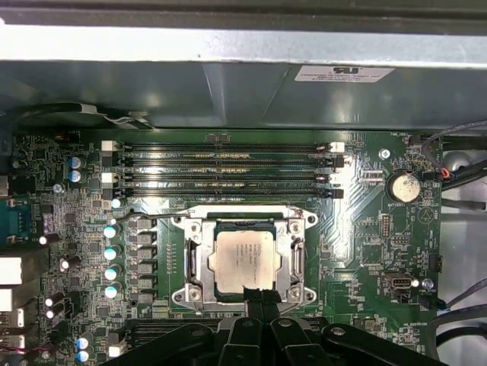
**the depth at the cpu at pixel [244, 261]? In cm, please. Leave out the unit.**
20.8

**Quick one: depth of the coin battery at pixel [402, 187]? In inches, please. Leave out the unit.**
8.3

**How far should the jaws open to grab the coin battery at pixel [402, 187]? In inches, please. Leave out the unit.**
0.9

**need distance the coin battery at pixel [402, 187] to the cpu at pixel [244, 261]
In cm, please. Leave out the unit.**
12.3

